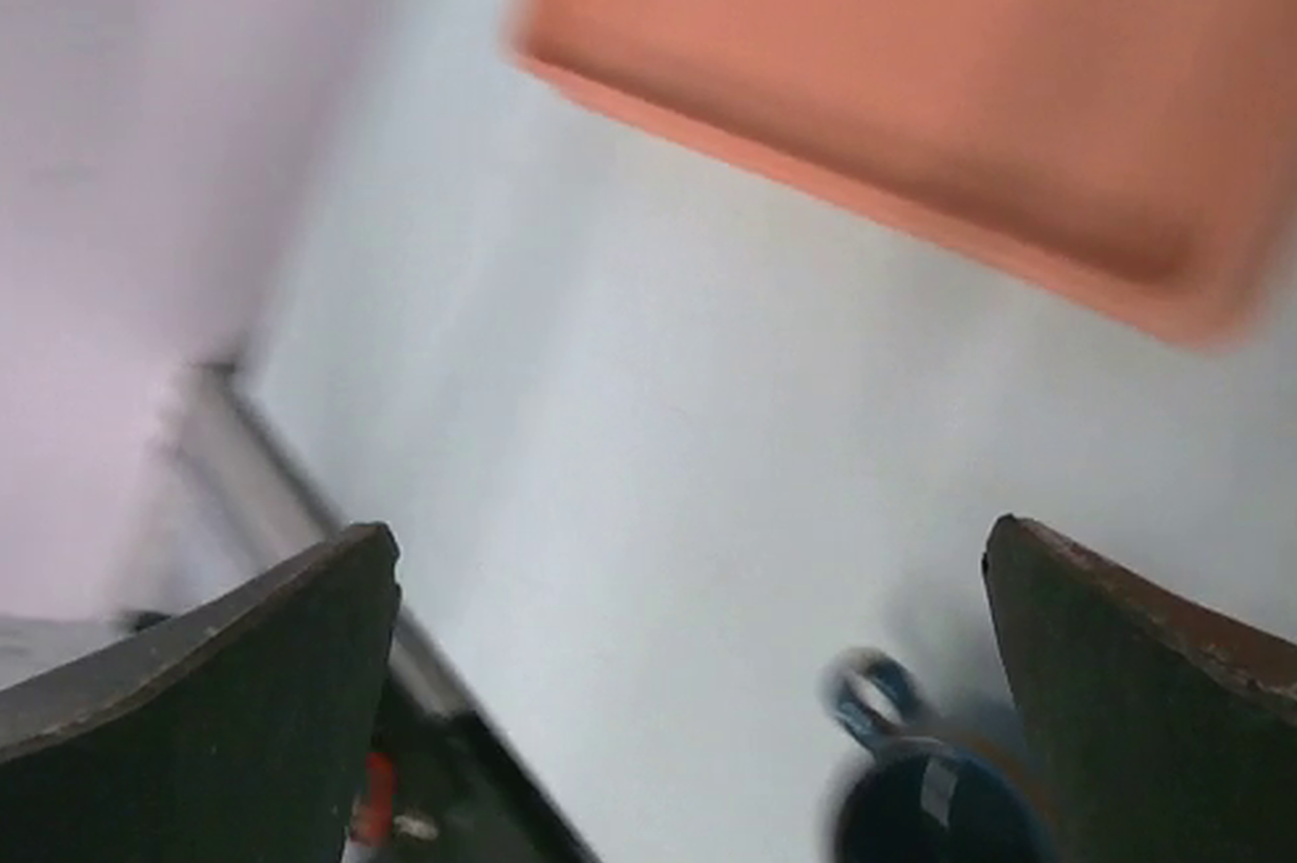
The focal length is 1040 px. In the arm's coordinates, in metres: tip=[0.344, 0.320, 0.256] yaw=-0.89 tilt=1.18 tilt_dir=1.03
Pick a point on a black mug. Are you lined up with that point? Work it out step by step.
Black mug: at (940, 835)
Spot straight below the gripper: (1159, 555)
Offset right in the picture ≈ -0.076 m
Offset up in the picture ≈ -0.094 m
Picture right, in the arm's axes = (cos(yaw), sin(yaw)) = (cos(-0.89), sin(-0.89)) = (0.629, -0.777)
Picture up, in the arm's axes = (-sin(yaw), cos(yaw)) = (0.777, 0.629)
Move = offset right * picture right + offset up * picture up = -0.076 * (0.629, -0.777) + (-0.094) * (0.777, 0.629) = (-0.121, 0.000) m
Target = tip + move = (0.344, 0.320) + (-0.121, 0.000) = (0.223, 0.320) m
Distance to move = sqrt((-0.121)^2 + 0.000^2) = 0.121 m
Lined up (within 0.02 m)? 0.121 >= 0.02, so no
